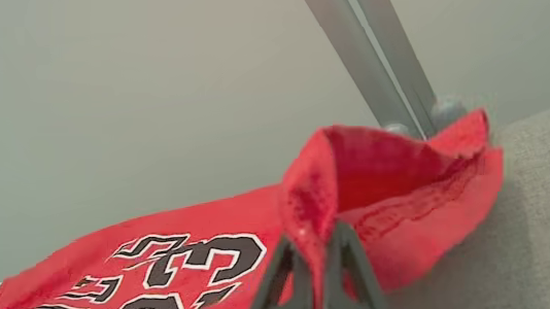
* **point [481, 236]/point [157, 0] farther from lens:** point [157, 0]
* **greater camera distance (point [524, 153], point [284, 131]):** point [284, 131]
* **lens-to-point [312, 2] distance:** 551 mm
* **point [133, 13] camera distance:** 588 mm
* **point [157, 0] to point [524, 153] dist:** 436 mm
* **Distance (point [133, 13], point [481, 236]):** 476 mm
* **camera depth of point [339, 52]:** 577 mm
